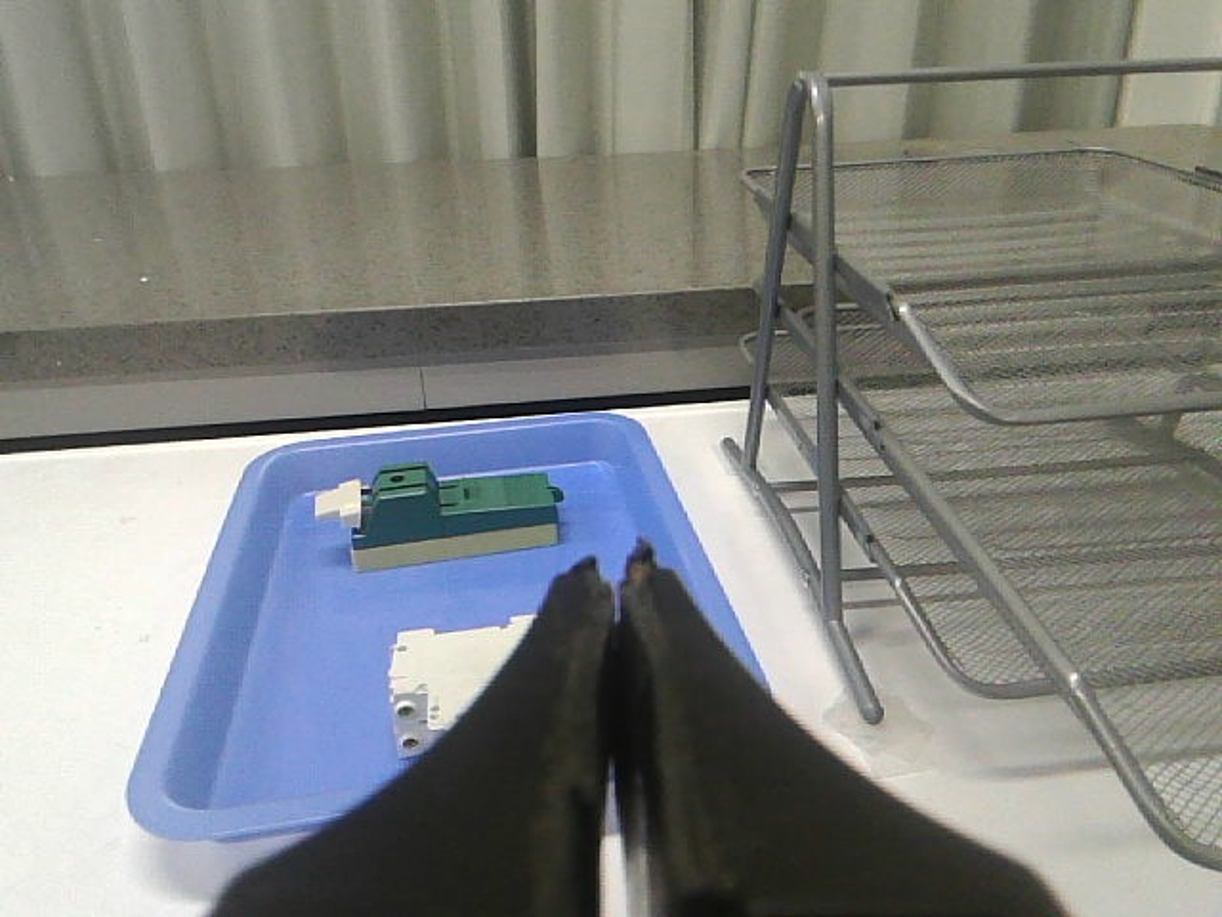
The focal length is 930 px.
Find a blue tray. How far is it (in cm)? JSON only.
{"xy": [270, 740], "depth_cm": 42.3}
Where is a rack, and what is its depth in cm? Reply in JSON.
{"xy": [995, 386], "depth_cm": 37.2}
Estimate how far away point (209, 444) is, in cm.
70.4
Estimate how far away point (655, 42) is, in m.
1.18
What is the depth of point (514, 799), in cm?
7.0
